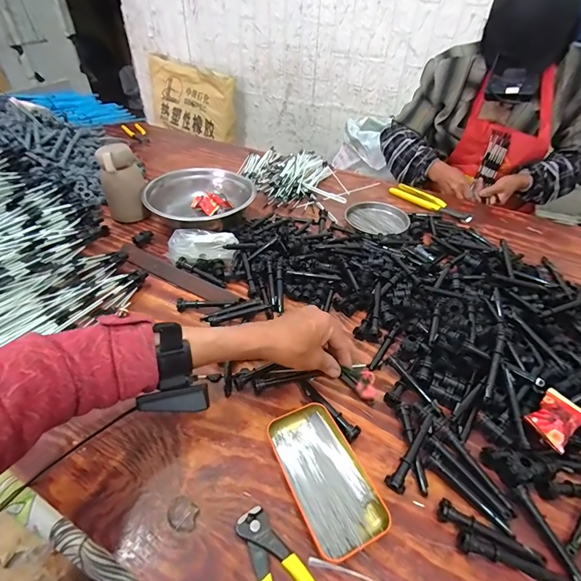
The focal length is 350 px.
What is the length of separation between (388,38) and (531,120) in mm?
858

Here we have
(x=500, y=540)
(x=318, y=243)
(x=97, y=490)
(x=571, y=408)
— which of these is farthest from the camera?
(x=318, y=243)

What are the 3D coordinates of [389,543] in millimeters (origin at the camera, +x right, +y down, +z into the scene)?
(95, 242, 333)

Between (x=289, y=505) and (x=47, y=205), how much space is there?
1.979 feet

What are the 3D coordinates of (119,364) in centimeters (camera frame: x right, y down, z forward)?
(-15.7, 6.8, 32.0)

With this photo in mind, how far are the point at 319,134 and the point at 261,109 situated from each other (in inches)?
15.83

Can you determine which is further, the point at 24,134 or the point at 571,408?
the point at 24,134

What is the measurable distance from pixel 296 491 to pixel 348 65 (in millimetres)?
1840

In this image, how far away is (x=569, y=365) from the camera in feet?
1.464

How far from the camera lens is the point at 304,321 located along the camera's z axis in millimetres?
408

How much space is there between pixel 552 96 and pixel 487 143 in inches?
7.08

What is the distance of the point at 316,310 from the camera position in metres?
0.429

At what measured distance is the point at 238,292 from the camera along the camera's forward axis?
599 mm

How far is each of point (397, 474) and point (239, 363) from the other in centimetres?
23.5

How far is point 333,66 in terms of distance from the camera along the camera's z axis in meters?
1.683

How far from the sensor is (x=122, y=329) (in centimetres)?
33.0

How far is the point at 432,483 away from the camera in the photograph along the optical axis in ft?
1.222

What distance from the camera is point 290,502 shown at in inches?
14.00

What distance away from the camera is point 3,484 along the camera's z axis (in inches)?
14.96

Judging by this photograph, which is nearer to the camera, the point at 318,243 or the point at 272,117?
the point at 318,243

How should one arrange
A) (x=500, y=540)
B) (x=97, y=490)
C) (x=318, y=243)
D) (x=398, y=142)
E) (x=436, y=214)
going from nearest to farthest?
1. (x=500, y=540)
2. (x=97, y=490)
3. (x=318, y=243)
4. (x=436, y=214)
5. (x=398, y=142)

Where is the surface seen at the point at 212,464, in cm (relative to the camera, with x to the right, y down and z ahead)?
(-8.6, 19.0, 38.0)

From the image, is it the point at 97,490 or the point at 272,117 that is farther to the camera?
the point at 272,117
